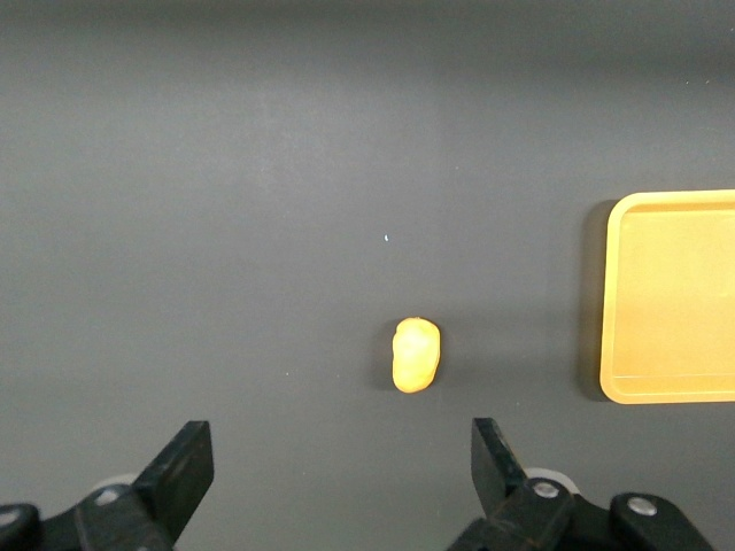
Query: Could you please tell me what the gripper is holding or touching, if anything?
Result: The gripper doesn't appear to be holding or touching any object.
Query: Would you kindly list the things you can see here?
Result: I can see a small yellow lump, a yellow tray and two black gripper fingers on a grey surface.
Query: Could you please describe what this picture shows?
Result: A small, rounded yellow object lies on a plain grey surface between a yellow tray at the right and the black fingers of a gripper at the bottom.
Query: What's the distance to the point at [414, 355] from the camera position?
Result: 52.8 centimeters.
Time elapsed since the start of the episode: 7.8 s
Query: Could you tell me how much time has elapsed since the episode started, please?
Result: 7.8 seconds have elapsed since the episode started.
